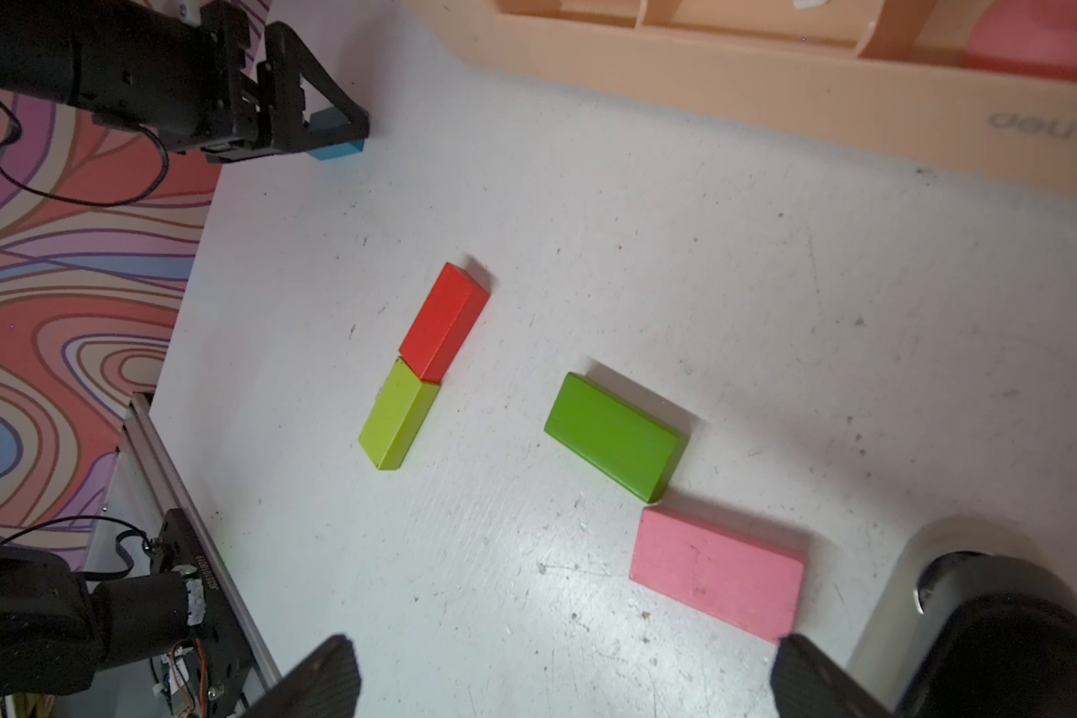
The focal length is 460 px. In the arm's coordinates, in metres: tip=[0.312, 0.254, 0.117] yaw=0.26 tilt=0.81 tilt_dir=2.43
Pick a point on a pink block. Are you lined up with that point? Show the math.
Pink block: pixel (717, 572)
Going straight down, the gripper lands at: (698, 585)
Error right in the picture: about 0.008 m
Error up in the picture: about 0.005 m
Picture right, in the arm's axes = (cos(yaw), sin(yaw)) = (cos(0.26), sin(0.26)) = (0.966, 0.257)
Picture up, in the arm's axes = (-sin(yaw), cos(yaw)) = (-0.257, 0.966)
Move = error right * picture right + error up * picture up = 0.008 * (0.966, 0.257) + 0.005 * (-0.257, 0.966) = (0.006, 0.007) m
Target = tip + move = (0.312, 0.254) + (0.006, 0.007) = (0.318, 0.261) m
Distance to move = sqrt(0.006^2 + 0.007^2) = 0.009 m
Lined up (within 0.02 m)? 0.009 < 0.02, so yes
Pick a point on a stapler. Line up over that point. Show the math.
Stapler: pixel (984, 629)
Going straight down, the gripper lands at: (698, 585)
Error right in the picture: about 0.074 m
Error up in the picture: about 0.006 m, ignoring height (the point only appears below the landing spot because of the viewpoint)
Picture right, in the arm's axes = (cos(yaw), sin(yaw)) = (cos(0.26), sin(0.26)) = (0.966, 0.257)
Picture up, in the arm's axes = (-sin(yaw), cos(yaw)) = (-0.257, 0.966)
Move = error right * picture right + error up * picture up = 0.074 * (0.966, 0.257) + 0.006 * (-0.257, 0.966) = (0.070, 0.025) m
Target = tip + move = (0.312, 0.254) + (0.070, 0.025) = (0.382, 0.279) m
Distance to move = sqrt(0.070^2 + 0.025^2) = 0.074 m
Lined up already (within 0.02 m)? 0.074 >= 0.02, so no
